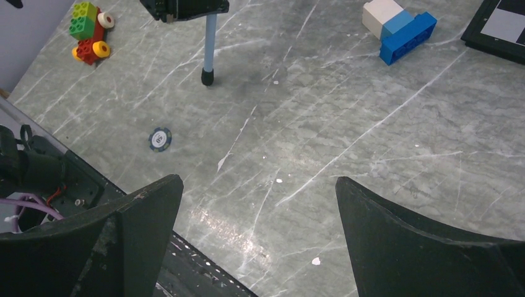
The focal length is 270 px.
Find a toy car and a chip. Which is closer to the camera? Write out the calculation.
Toy car: pixel (91, 21), depth ≈ 48.3 cm
Chip: pixel (161, 135), depth ≈ 41.8 cm
Depths: 41.8 < 48.3
Closer: chip
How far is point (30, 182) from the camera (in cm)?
39.2
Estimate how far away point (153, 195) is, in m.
0.114
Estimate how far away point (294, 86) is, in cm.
38.1
